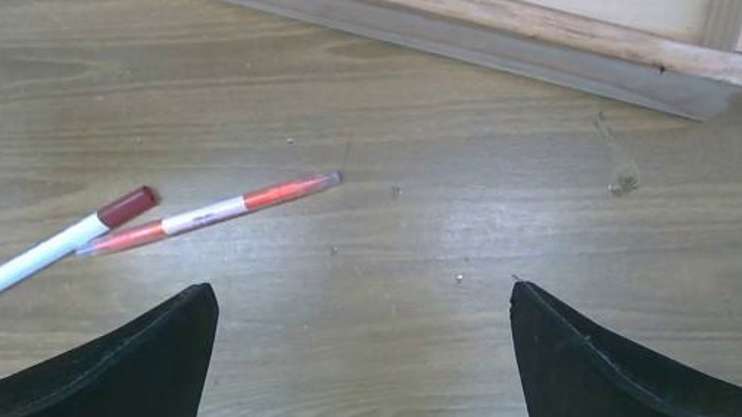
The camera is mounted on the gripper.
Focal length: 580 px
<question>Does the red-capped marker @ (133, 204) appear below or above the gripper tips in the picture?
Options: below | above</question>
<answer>above</answer>
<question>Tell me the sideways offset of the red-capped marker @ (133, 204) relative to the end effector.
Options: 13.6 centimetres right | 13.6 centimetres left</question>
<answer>13.6 centimetres left</answer>
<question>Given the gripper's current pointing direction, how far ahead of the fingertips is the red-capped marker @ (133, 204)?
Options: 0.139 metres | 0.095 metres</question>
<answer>0.139 metres</answer>
